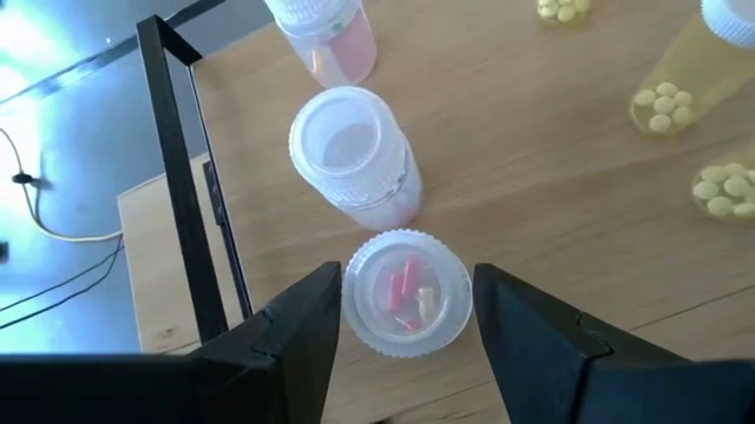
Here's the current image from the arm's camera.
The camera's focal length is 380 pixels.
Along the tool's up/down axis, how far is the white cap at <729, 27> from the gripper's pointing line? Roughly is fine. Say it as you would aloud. up: seven centimetres
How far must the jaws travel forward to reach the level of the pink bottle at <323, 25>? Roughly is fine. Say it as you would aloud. six centimetres
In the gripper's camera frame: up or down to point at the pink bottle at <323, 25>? up
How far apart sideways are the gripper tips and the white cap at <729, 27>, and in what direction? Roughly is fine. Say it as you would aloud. right: eight centimetres
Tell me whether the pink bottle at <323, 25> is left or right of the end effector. left
